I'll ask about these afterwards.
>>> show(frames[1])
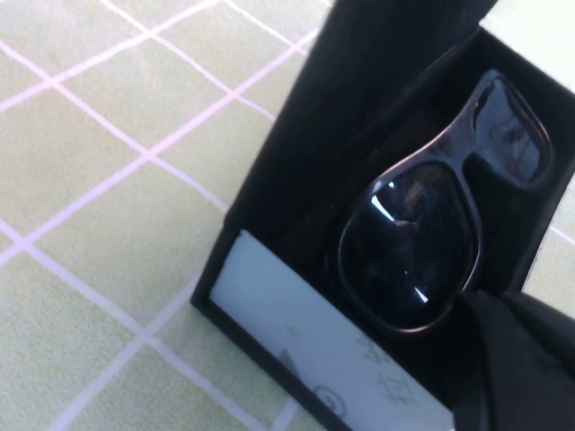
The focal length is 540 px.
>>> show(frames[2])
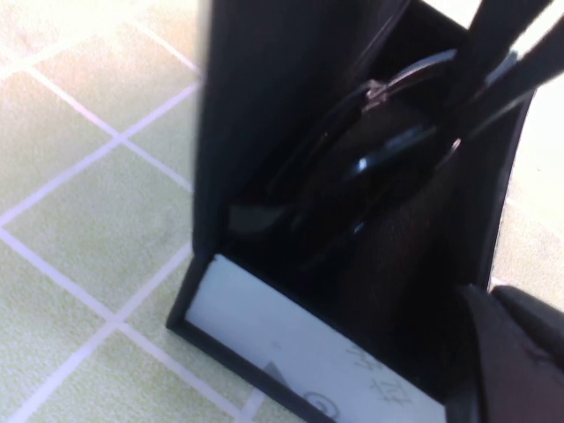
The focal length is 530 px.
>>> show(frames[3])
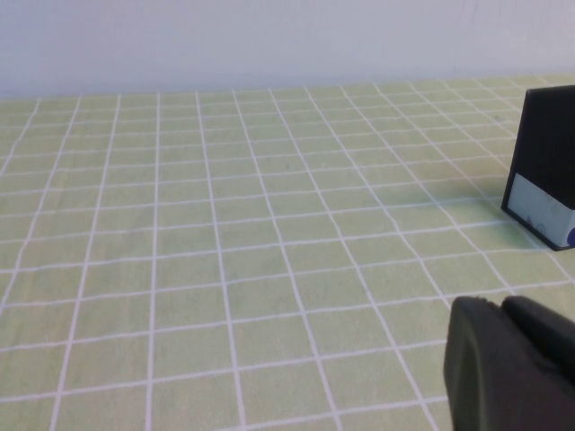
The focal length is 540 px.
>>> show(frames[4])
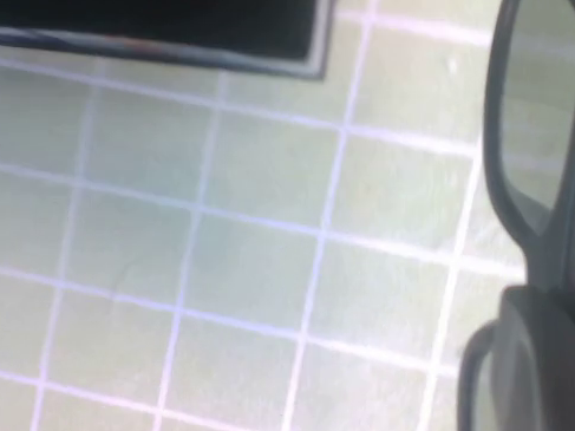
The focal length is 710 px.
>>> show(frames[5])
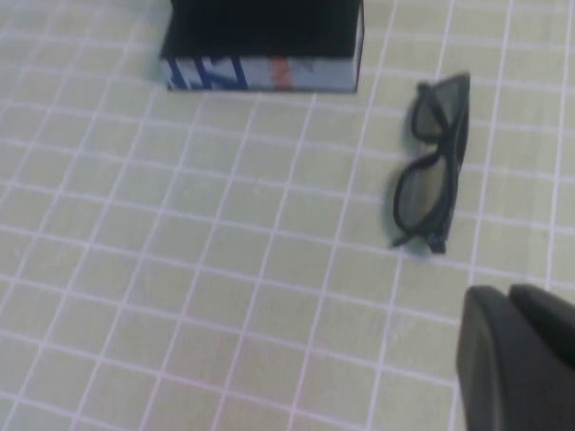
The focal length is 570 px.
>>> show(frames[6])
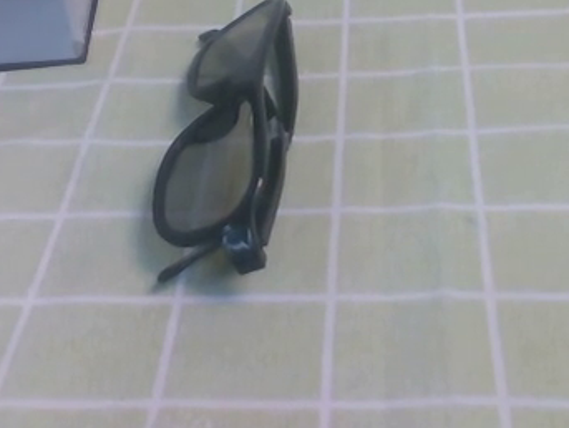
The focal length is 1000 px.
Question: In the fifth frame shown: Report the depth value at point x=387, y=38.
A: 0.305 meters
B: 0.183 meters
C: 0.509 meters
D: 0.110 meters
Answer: C: 0.509 meters

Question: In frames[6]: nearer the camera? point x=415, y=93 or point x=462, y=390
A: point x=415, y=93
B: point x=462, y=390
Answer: B: point x=462, y=390

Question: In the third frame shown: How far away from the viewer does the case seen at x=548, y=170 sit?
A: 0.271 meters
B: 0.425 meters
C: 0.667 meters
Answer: B: 0.425 meters

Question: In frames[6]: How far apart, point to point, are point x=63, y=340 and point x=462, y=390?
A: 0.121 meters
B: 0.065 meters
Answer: A: 0.121 meters

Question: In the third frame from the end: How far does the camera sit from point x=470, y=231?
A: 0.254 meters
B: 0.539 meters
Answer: A: 0.254 meters

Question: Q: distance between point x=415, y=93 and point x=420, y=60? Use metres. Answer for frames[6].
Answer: 0.023 meters

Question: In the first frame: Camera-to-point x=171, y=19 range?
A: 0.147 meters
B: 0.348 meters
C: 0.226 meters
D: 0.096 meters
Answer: C: 0.226 meters

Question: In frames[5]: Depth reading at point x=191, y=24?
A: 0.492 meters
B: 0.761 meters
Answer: A: 0.492 meters

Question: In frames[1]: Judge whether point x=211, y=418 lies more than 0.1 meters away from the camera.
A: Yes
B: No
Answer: A: Yes

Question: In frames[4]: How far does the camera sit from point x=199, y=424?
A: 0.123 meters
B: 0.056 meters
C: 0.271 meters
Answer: C: 0.271 meters

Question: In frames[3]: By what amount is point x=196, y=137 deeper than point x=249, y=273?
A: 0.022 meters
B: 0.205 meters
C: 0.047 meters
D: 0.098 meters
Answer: B: 0.205 meters

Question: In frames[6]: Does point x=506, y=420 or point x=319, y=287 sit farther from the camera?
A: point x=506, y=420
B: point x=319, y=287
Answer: B: point x=319, y=287

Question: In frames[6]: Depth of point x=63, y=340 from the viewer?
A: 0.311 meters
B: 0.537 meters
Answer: A: 0.311 meters

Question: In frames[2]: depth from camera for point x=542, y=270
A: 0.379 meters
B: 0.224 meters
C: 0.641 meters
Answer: B: 0.224 meters

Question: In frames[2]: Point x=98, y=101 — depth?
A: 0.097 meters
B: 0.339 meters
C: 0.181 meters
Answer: C: 0.181 meters

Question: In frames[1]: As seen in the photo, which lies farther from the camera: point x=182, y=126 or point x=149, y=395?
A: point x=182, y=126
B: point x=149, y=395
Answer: A: point x=182, y=126

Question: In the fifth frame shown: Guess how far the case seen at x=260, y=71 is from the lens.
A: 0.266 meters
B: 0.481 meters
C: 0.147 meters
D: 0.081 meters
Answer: B: 0.481 meters

